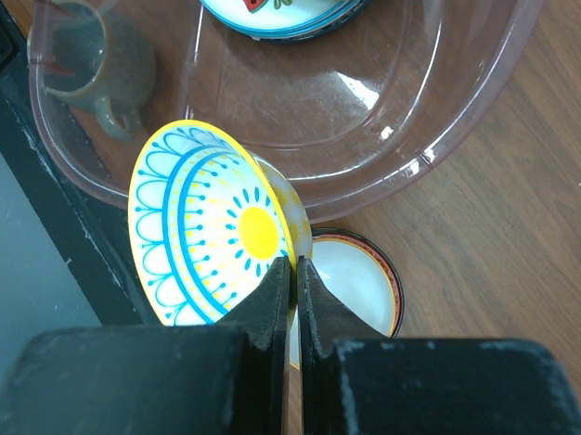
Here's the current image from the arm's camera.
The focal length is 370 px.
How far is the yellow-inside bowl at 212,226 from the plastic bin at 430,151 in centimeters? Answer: 13.3 centimeters
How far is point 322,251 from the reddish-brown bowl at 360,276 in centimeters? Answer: 3.9 centimeters
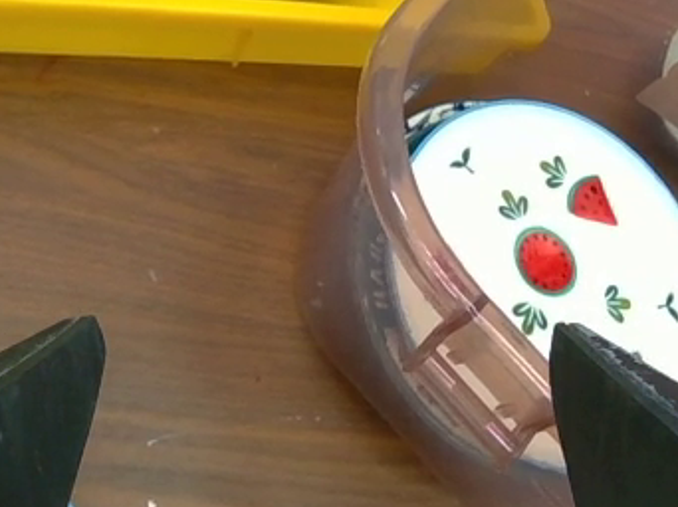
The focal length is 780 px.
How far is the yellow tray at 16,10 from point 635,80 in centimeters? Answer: 36.1 centimeters
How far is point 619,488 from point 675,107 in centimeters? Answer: 43.5 centimeters
